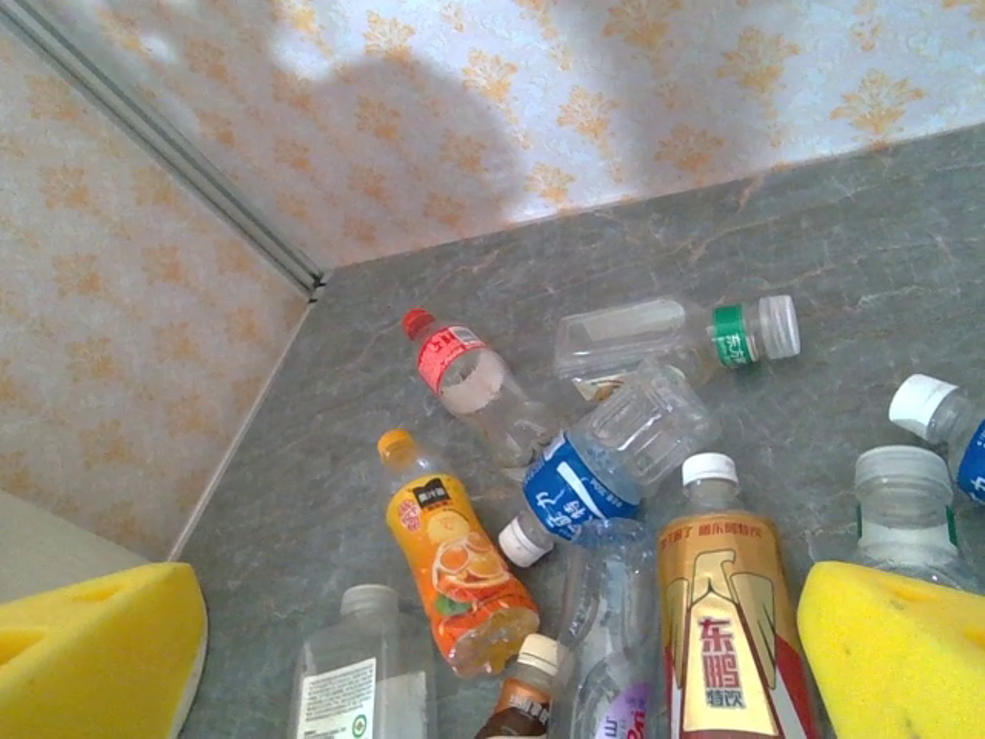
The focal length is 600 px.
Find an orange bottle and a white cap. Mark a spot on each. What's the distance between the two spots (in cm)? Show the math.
Orange bottle: at (480, 608), depth ~ 35.1 cm
White cap: at (914, 404), depth ~ 30.7 cm
Gap in the image plane ~ 25.6 cm
Depth gap = 35.1 - 30.7 = 4.4 cm
Distance = sqrt(gap in the image plane**2 + depth gap**2) = sqrt(25.6**2 + 4.4**2) = 26.0 cm
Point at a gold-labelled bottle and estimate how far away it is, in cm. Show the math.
Position in the image: (733, 655)
Edge pixels: (664, 603), (788, 594)
Size in pixels = sqrt((788 - 664)**2 + (603 - 594)**2) = 124 px
Actual size ~ 5.8 cm
Depth = focal length * actual size / size in pixels = 600 * 5.8 / 124 = 28.1 cm
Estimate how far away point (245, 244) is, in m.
0.82
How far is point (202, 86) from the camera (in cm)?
65.2
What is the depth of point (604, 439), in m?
0.36
